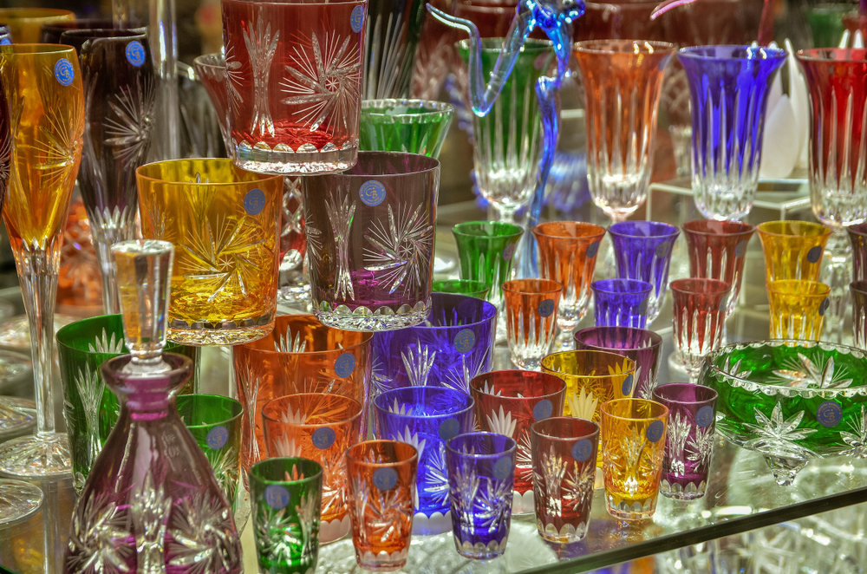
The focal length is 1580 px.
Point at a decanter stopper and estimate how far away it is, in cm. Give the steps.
Pixel: (144, 300)
Opposite edges: (142, 241), (147, 371)
Apparent size = √((147 − 142)² + (371 − 241)²) = 130 px
Actual size ≈ 6.2 cm
Distance from the camera = focal length × actual size / apparent size = 1580 × 6.2 / 130 = 75.4 cm
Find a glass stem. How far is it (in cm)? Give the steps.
Pixel: (41, 322)
Opposite edges: (37, 249), (46, 433)
Apparent size = √((46 − 37)² + (433 − 249)²) = 184 px
Actual size ≈ 11.2 cm
Distance from the camera = focal length × actual size / apparent size = 1580 × 11.2 / 184 = 96.2 cm
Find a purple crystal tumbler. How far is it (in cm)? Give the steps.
Pixel: (372, 240)
Opposite edges: (360, 329), (386, 152)
Apparent size = √((386 − 360)² + (329 − 152)²) = 179 px
Actual size ≈ 10.0 cm
Distance from the camera = focal length × actual size / apparent size = 1580 × 10.0 / 179 = 88.3 cm
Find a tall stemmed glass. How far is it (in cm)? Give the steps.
Pixel: (113, 136)
Opposite edges: (110, 313), (113, 29)
Apparent size = √((113 − 110)² + (313 − 29)²) = 284 px
Actual size ≈ 17.7 cm
Distance from the camera = focal length × actual size / apparent size = 1580 × 17.7 / 284 = 98.5 cm
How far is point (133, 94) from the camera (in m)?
0.977
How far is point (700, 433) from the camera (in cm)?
87.9
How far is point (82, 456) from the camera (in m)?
0.877
